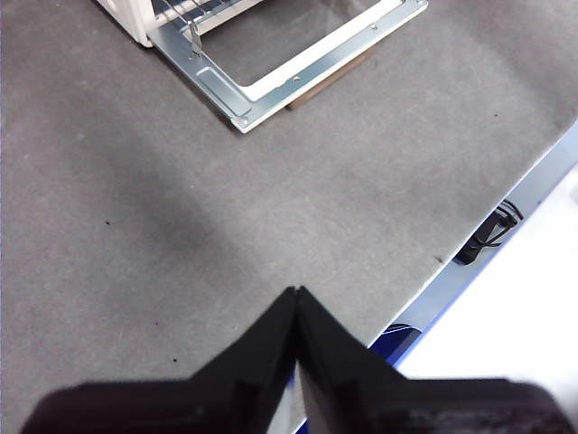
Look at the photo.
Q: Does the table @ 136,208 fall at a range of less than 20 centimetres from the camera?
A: No
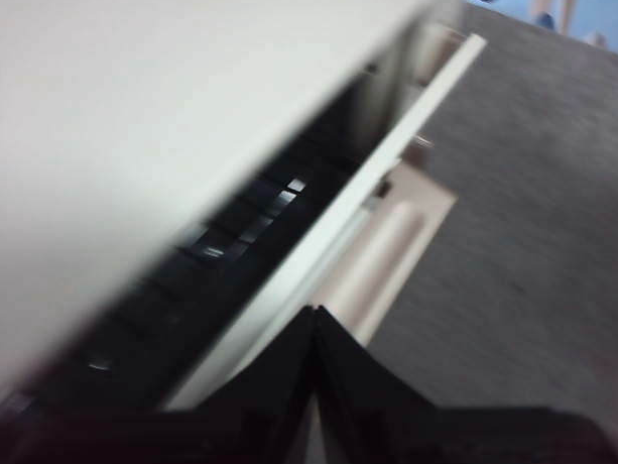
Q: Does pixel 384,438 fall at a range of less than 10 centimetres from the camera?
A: Yes
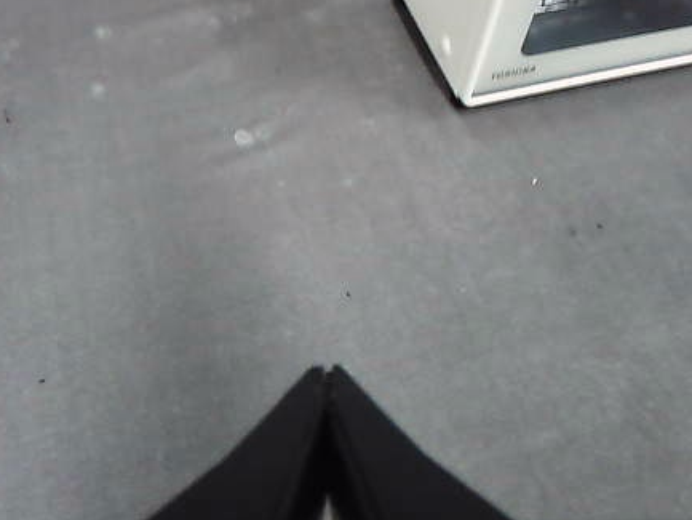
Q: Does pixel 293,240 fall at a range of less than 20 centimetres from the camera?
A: No
